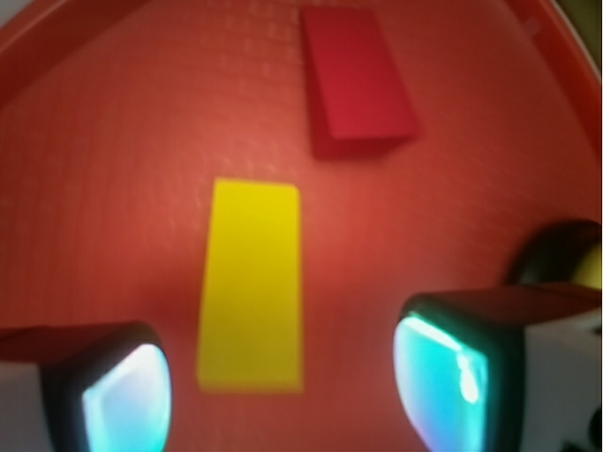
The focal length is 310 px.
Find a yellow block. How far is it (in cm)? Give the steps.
Location: (250, 322)
Edge pixels: (203, 285), (300, 285)
Apparent span = 300 - 203 = 97 px
Actual span: about 2.8 cm
Depth = focal length * actual span / apparent span = 310 * 2.8 / 97 = 8.9 cm
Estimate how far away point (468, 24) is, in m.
0.121
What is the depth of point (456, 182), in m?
0.120
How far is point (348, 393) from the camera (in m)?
0.112
